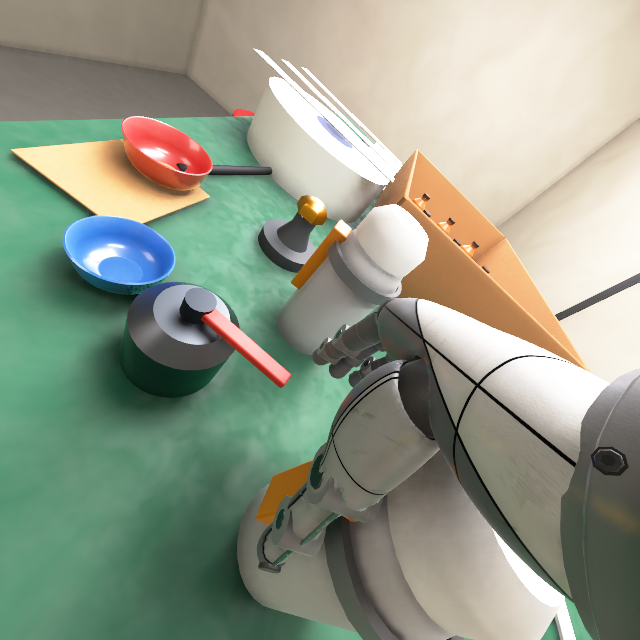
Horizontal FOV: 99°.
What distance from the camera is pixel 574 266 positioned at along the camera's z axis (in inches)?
58.49

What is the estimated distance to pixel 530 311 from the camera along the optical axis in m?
0.763

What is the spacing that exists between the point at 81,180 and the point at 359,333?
0.377 meters

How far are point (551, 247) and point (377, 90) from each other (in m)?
1.757

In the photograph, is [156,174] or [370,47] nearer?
[156,174]

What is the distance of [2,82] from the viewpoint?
129.4cm

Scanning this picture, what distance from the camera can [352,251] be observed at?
282 millimetres

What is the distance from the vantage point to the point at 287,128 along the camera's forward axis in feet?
1.807

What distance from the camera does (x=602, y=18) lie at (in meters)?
1.668

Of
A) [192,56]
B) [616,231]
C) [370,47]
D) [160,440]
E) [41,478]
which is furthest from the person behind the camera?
[192,56]

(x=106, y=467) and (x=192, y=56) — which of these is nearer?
(x=106, y=467)

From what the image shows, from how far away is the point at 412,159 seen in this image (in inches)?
33.33

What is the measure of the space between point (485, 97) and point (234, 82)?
208.0cm

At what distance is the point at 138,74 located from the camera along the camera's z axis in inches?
79.96

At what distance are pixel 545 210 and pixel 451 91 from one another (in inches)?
44.77

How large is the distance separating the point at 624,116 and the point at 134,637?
10.504ft

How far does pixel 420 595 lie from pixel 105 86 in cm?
266.1

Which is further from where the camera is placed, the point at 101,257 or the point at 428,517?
the point at 101,257

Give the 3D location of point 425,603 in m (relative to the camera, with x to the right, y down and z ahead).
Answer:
(0.042, 0.113, 0.109)

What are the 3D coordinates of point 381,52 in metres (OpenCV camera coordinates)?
(0.460, -2.000, 2.042)

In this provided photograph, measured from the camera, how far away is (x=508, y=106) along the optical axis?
6.586ft

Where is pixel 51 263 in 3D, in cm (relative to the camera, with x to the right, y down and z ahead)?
(-25.2, -5.3, 25.6)

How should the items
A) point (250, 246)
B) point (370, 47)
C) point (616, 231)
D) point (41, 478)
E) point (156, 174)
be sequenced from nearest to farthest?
1. point (41, 478)
2. point (156, 174)
3. point (250, 246)
4. point (616, 231)
5. point (370, 47)
